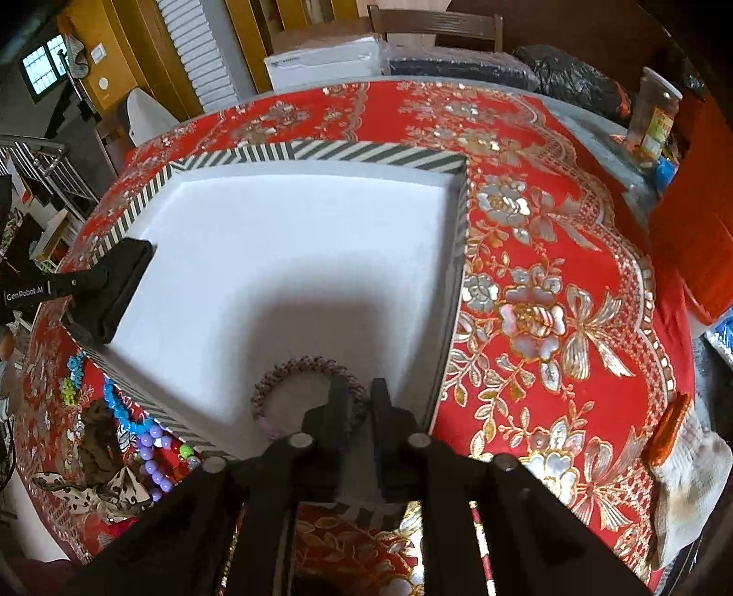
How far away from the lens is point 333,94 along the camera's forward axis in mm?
353

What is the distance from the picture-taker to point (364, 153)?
19.8 centimetres

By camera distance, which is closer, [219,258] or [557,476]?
[557,476]

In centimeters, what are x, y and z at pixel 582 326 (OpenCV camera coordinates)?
(14.9, 0.8, 13.8)

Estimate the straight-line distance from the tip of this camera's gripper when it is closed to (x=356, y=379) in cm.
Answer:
1.5

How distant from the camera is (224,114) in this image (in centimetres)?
38.5

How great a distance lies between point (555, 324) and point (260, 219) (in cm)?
23.2

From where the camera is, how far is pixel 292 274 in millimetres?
183

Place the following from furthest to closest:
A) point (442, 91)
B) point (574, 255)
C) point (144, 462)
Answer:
point (442, 91) > point (574, 255) > point (144, 462)

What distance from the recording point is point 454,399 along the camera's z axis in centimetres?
13.5

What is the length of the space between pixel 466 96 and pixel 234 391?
0.477m

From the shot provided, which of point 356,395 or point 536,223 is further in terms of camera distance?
point 536,223

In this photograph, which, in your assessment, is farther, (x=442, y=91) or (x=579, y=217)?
(x=442, y=91)

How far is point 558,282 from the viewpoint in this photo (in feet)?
0.510

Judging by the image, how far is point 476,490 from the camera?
6.2cm

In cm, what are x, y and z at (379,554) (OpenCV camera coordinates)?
(1.3, 12.0, 10.2)

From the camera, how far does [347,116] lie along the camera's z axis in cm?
30.1

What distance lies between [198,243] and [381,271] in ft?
0.542

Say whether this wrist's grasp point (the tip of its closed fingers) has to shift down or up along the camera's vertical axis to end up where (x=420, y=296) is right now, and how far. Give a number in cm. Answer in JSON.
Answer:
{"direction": "up", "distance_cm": 4.7}

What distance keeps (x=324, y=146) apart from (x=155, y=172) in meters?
0.363

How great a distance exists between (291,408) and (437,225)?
15.2 cm

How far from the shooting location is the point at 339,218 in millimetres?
201

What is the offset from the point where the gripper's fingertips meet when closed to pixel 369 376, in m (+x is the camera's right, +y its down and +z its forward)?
(0.007, -0.004, 0.015)

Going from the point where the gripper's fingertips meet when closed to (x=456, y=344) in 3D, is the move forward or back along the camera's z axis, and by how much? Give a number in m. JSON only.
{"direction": "forward", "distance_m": 0.019}

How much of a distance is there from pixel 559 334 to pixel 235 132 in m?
0.473

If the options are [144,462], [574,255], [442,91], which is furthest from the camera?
[442,91]

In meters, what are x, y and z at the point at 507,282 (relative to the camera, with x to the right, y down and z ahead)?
(0.099, -0.020, 0.161)
